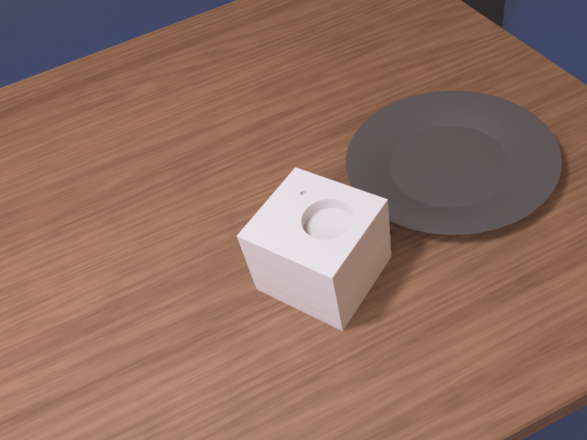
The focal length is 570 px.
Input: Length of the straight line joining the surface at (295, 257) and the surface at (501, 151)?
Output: approx. 276mm
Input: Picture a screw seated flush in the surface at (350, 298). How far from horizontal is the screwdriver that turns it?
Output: approx. 0 degrees
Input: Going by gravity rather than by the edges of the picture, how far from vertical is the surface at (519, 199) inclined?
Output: approx. 74 degrees
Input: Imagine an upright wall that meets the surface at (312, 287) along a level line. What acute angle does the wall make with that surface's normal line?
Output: approx. 90 degrees
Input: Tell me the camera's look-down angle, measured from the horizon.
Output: approx. 48 degrees
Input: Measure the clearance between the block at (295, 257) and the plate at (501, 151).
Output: approx. 25mm
